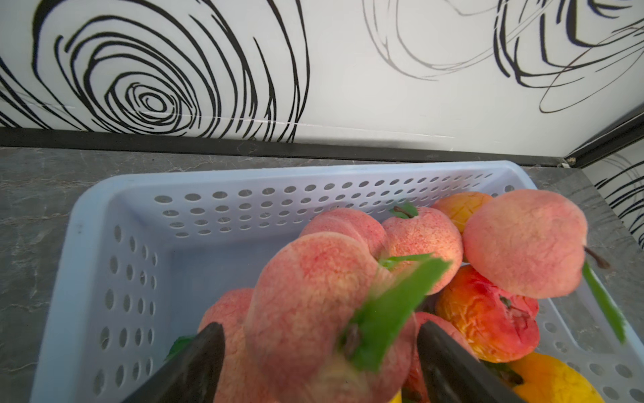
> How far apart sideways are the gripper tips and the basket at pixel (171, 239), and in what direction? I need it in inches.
4.2 in to the left.
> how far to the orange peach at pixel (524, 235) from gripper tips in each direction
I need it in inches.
5.0 in to the right; 0.3 in up; 2.1 in forward.
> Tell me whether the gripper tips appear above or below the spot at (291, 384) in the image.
Above.
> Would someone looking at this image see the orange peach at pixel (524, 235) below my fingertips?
No.
